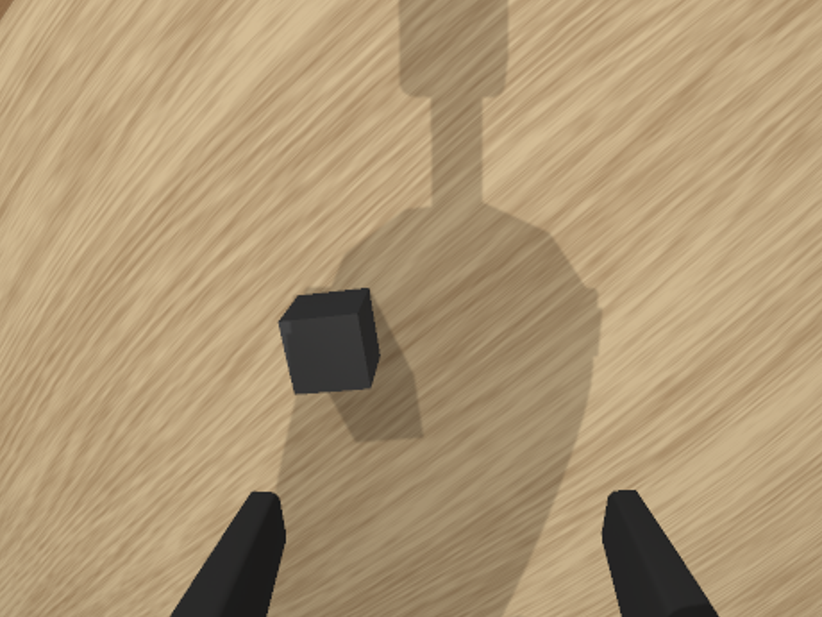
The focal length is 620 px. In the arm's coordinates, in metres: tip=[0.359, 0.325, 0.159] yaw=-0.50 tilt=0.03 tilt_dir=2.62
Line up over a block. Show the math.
Block: at (331, 342)
Spot straight below the gripper: (452, 325)
Error right in the picture ≈ -0.041 m
Error up in the picture ≈ 0.005 m, after correcting for the viewing angle (in raw pixels, the point is below the landing spot)
Picture right, in the arm's axes = (cos(yaw), sin(yaw)) = (cos(-0.50), sin(-0.50)) = (0.878, -0.479)
Picture up, in the arm's axes = (-sin(yaw), cos(yaw)) = (0.479, 0.878)
Move = error right × picture right + error up × picture up = -0.041 × (0.878, -0.479) + 0.005 × (0.479, 0.878) = (-0.034, 0.024) m
Goal = tip + move = (0.359, 0.325) + (-0.034, 0.024) = (0.325, 0.349) m
Distance to move = √((-0.034)² + 0.024²) = 0.042 m
Already lined up (within 0.02 m)? 0.042 ≥ 0.02, so no
